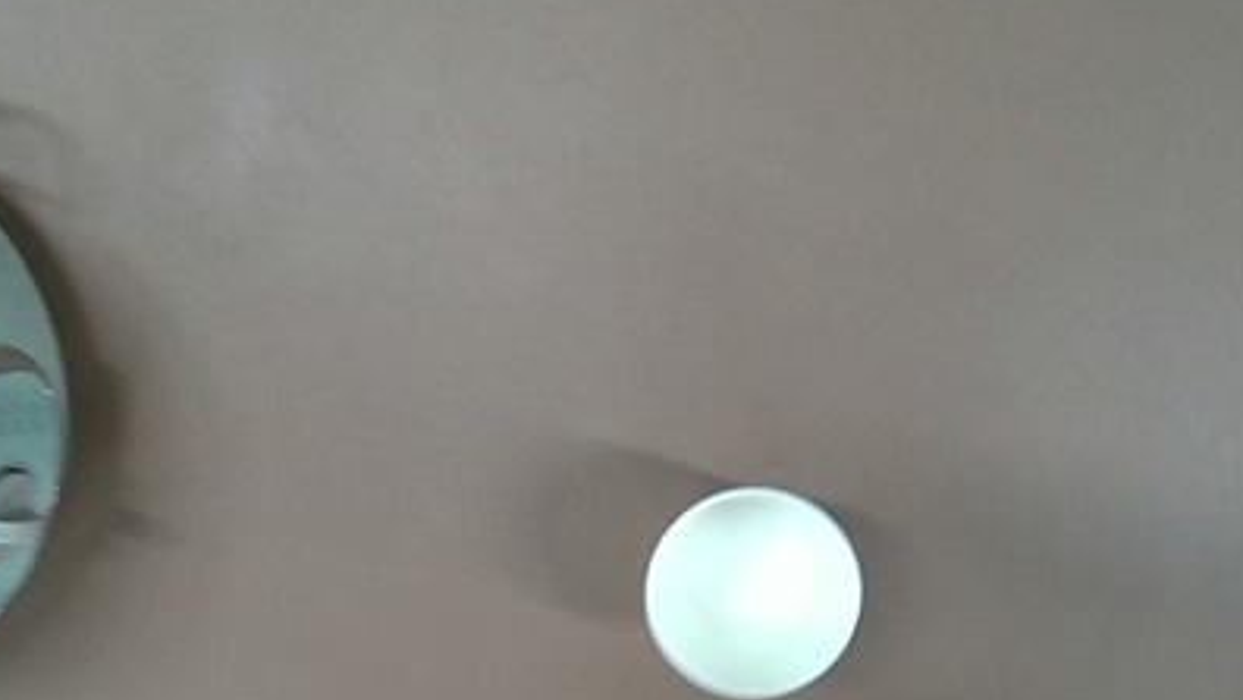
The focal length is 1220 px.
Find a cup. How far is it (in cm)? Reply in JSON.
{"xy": [754, 597], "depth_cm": 45.9}
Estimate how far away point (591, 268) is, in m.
0.516
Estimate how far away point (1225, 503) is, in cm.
50.3
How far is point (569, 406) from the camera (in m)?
0.525
